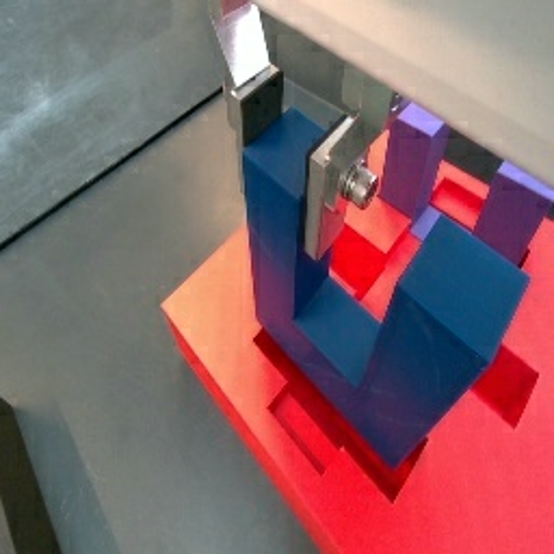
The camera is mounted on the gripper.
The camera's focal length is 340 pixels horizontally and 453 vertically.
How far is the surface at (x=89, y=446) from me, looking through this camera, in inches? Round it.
Approximately 10in
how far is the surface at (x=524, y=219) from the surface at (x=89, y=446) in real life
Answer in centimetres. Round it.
Approximately 31cm
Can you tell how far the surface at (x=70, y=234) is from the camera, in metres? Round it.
Approximately 0.36m
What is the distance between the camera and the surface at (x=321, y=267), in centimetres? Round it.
Approximately 17cm
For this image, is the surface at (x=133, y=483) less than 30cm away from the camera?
Yep
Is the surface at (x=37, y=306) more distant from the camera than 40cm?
Nope
